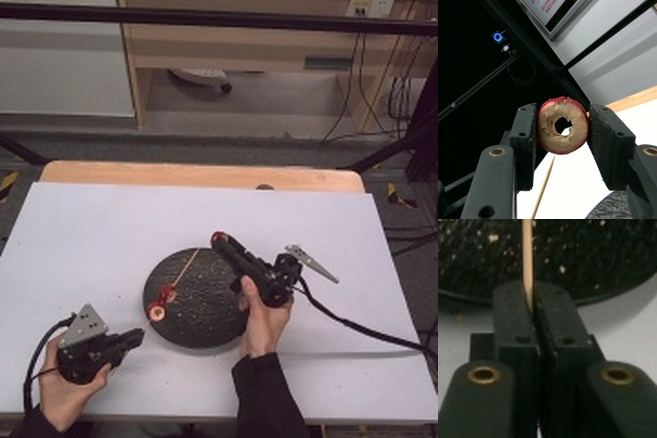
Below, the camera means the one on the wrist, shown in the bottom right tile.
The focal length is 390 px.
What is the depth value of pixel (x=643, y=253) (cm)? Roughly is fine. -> 19 cm
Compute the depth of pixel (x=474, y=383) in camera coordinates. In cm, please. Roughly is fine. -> 7 cm
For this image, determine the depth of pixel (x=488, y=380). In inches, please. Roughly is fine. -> 3 in
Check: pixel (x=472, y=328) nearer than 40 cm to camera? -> yes
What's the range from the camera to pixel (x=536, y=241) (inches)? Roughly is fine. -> 8 in
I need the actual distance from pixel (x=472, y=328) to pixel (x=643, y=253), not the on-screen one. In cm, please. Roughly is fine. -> 9 cm
